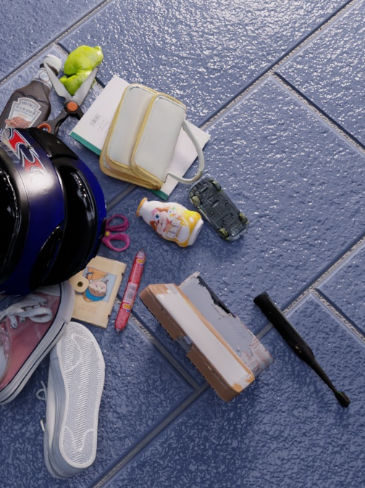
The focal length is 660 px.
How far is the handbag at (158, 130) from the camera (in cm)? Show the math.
Edges: (107, 132), (204, 164)
Physical size ~ 17.8 cm
Size in the image = sqrt((204 - 107)**2 + (164 - 132)**2) = 102 px
Distance from the camera = focal length * physical size / size in the image = 660 * 17.8 / 102 = 115.2 cm
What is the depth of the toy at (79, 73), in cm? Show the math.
Edges: (98, 45), (63, 85)
Physical size ~ 10.0 cm
Size in the image = sqrt((98 - 63)**2 + (85 - 45)**2) = 53 px
Distance from the camera = focal length * physical size / size in the image = 660 * 10.0 / 53 = 124.5 cm
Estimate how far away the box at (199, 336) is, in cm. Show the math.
Edges: (149, 284), (239, 393)
Physical size ~ 20.2 cm
Size in the image = sqrt((239 - 149)**2 + (393 - 284)**2) = 141 px
Distance from the camera = focal length * physical size / size in the image = 660 * 20.2 / 141 = 94.6 cm
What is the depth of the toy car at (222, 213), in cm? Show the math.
Edges: (196, 182), (241, 236)
Physical size ~ 11.9 cm
Size in the image = sqrt((241 - 196)**2 + (236 - 182)**2) = 70 px
Distance from the camera = focal length * physical size / size in the image = 660 * 11.9 / 70 = 112.2 cm
